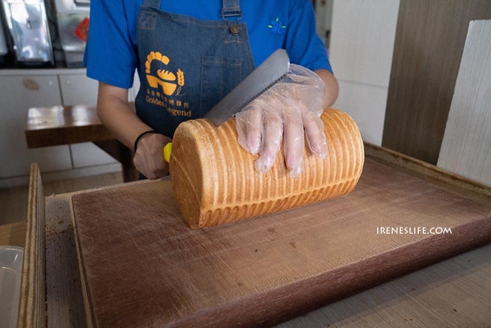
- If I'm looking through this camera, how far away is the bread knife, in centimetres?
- Approximately 61.9 centimetres
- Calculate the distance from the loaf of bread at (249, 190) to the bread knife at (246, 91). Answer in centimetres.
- Approximately 14.8 centimetres
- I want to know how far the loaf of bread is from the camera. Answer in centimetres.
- Approximately 68.2 centimetres
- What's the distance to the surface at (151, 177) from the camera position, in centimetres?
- Approximately 85.6 centimetres
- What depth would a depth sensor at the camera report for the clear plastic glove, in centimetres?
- Approximately 68.1 centimetres
